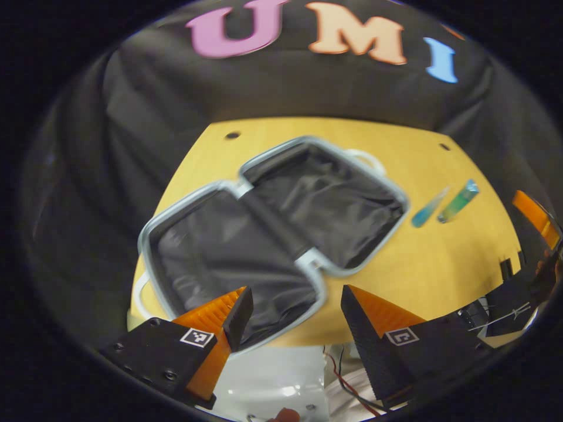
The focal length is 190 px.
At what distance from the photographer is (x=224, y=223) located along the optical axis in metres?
0.324

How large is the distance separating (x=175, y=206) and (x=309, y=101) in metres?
0.586

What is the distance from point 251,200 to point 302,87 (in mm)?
508

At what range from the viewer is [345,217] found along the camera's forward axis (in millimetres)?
364

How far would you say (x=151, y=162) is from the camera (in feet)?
2.358

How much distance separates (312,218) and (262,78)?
0.552m

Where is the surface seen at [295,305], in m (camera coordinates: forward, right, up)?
(0.233, 0.018, -0.151)

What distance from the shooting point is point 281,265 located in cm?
27.0

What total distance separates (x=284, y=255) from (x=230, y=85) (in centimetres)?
64.7

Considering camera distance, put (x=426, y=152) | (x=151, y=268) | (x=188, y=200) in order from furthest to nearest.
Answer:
(x=426, y=152) > (x=188, y=200) > (x=151, y=268)

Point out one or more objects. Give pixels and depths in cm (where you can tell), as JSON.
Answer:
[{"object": "blue-green bottle", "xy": [457, 201]}, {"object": "suitcase", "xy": [272, 225], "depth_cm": 30.1}, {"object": "slim blue tube", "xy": [428, 208], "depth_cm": 35.6}, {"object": "wooden table", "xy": [425, 269], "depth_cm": 28.2}]

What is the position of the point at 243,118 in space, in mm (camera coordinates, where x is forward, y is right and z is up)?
(657, -157, 421)

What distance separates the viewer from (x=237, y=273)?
271 millimetres

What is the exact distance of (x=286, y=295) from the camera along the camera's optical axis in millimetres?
242

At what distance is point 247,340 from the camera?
20.3 centimetres

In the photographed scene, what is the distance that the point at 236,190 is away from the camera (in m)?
0.353

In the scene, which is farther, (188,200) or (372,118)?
(372,118)

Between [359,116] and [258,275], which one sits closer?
[258,275]
